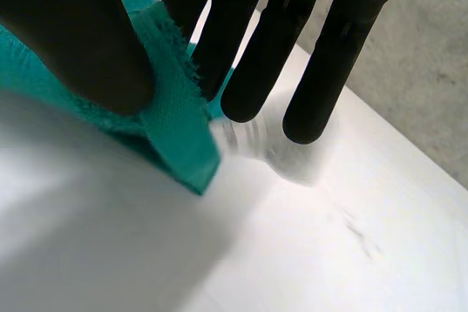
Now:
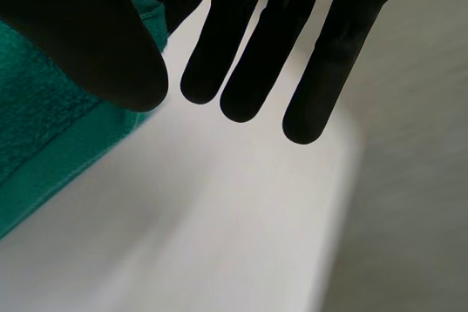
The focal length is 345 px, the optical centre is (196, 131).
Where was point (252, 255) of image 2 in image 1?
out of view
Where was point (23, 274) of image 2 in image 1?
out of view
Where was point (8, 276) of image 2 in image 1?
out of view
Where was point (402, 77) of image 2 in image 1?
out of view
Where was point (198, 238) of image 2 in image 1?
out of view
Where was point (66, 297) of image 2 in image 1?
out of view
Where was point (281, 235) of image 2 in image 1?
out of view
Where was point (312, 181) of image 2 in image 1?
out of view
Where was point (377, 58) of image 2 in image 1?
out of view
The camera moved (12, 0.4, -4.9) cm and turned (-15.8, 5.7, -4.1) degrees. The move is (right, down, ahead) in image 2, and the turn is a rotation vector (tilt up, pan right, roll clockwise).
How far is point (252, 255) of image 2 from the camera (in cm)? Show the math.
In image 1: out of view, so can't triangulate
Depth: about 35.1 cm
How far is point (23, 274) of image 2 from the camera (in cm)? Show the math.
In image 1: out of view, so can't triangulate
Depth: about 22.1 cm
